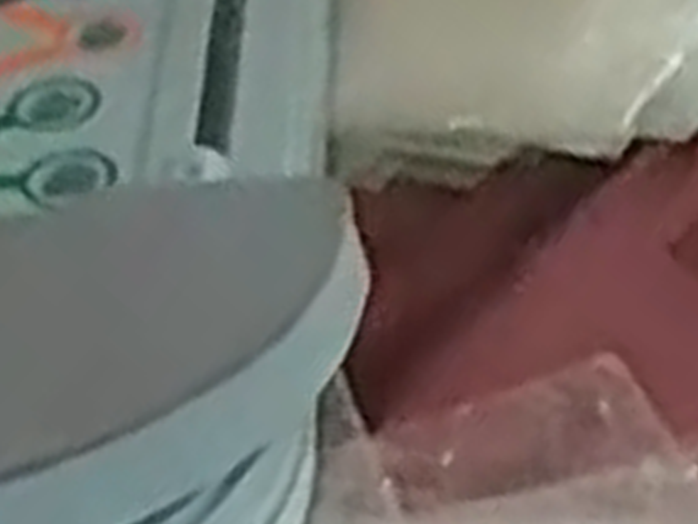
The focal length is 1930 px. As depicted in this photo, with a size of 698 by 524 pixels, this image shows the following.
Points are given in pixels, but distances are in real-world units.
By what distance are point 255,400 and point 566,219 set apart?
0.804ft

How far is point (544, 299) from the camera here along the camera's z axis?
2.551 ft

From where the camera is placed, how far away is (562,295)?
78.0 centimetres

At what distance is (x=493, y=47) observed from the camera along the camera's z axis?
0.84 m

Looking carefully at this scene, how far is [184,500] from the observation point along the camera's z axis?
0.60 metres

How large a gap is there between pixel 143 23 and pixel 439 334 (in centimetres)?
19.6

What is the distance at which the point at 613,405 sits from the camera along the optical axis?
2.336 feet

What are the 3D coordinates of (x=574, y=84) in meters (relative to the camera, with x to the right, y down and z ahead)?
(0.097, -0.077, 0.836)

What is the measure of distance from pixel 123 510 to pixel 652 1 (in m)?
0.38

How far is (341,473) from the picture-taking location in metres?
0.70

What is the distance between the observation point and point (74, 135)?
78.4 cm

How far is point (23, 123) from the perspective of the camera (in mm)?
787

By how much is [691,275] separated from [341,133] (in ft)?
0.52

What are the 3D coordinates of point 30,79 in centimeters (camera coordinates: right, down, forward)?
(-13.2, -7.6, 80.5)

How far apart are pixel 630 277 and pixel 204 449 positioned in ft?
0.83

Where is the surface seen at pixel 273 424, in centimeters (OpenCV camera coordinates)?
(-2.4, 5.2, 61.9)

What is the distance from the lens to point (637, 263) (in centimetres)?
79.8
